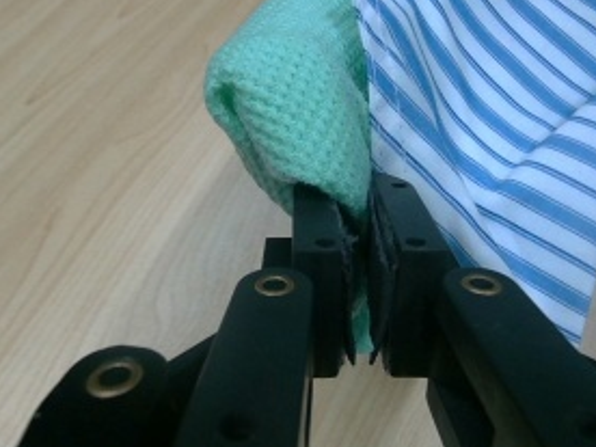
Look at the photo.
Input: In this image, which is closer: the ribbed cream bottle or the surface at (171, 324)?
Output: not found
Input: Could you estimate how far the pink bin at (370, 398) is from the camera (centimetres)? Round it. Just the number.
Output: not found
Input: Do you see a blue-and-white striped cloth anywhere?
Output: yes
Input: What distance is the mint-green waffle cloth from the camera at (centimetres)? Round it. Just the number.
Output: 9
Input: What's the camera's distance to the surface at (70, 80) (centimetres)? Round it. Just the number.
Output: 27
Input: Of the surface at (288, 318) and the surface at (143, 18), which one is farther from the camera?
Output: surface at (143, 18)
